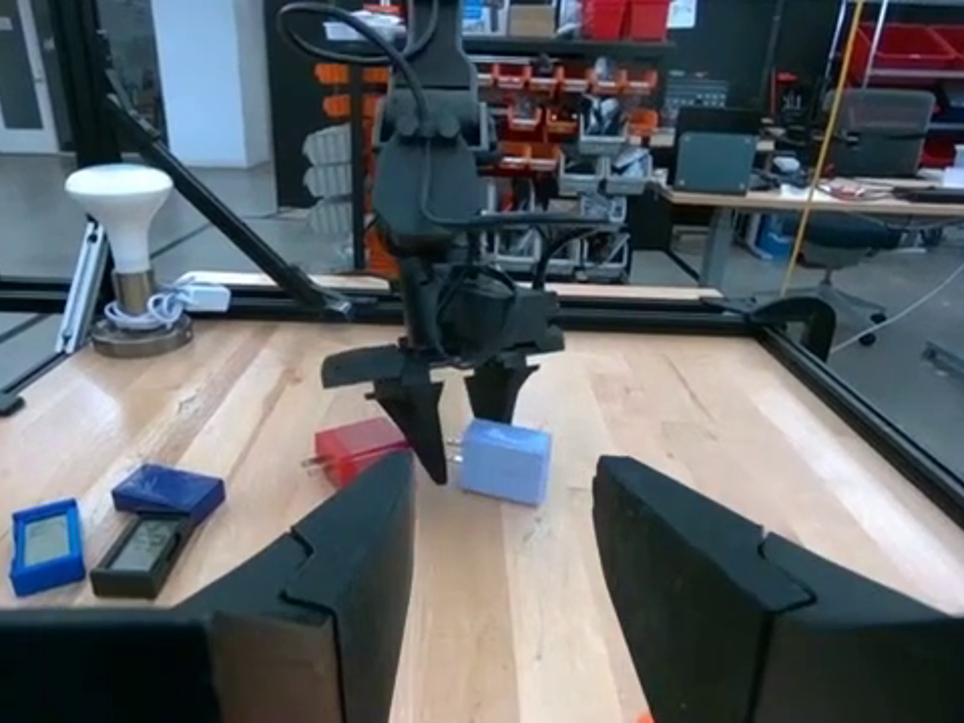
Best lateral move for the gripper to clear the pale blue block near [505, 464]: left.
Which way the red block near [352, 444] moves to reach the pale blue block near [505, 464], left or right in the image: right.
